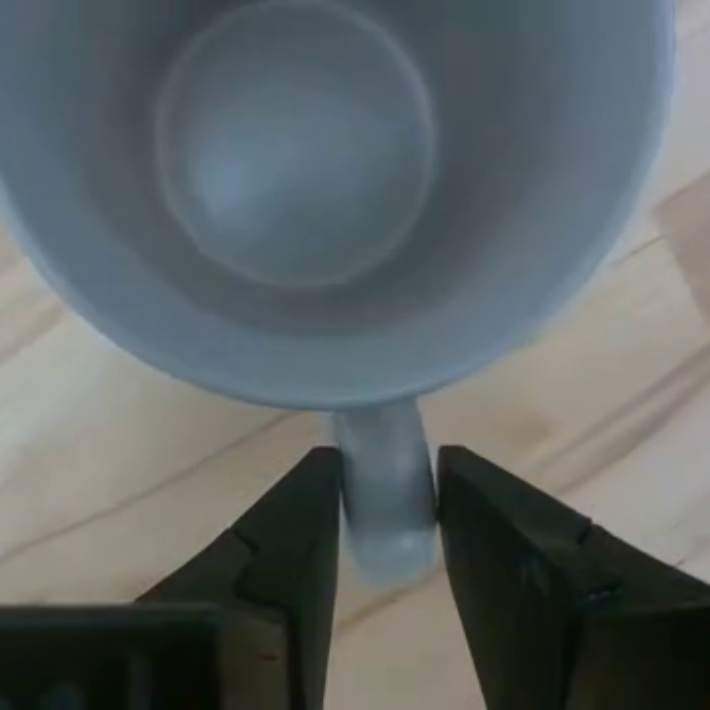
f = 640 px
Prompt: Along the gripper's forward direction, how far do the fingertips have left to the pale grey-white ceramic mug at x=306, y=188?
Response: 0.069 meters

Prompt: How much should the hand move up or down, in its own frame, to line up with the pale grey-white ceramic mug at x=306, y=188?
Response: 0.039 meters up

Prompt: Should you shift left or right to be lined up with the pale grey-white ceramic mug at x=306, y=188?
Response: left

